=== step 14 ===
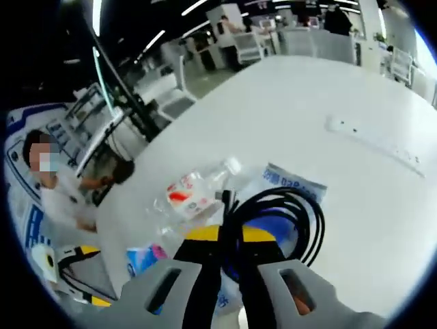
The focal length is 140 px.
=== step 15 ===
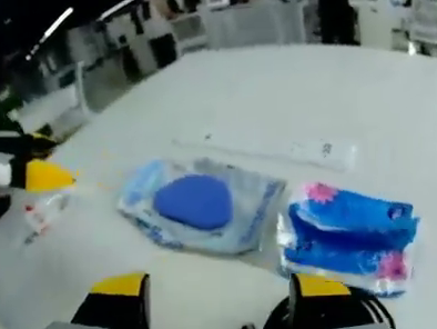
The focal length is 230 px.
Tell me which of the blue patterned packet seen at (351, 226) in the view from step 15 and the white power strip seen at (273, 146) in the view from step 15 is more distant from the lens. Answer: the white power strip
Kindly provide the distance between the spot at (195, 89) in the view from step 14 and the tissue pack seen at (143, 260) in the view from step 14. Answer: roughly 330.3 cm
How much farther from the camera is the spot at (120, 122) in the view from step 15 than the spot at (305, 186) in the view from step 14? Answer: 41.4 cm
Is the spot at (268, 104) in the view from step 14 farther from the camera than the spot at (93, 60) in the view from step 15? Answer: no
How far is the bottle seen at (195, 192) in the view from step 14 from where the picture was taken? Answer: roughly 18.8 cm
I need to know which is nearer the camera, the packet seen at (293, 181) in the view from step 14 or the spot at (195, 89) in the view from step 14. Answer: the packet seen at (293, 181) in the view from step 14
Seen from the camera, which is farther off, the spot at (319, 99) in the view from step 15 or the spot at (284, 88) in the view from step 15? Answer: the spot at (284, 88) in the view from step 15
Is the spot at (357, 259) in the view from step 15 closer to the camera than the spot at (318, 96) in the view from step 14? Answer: yes
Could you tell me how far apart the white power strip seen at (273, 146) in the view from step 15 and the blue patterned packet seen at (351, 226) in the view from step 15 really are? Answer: roughly 18.1 cm
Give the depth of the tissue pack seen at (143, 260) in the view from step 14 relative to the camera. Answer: roughly 16.8 cm
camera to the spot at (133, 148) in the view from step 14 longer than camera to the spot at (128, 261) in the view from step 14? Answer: yes
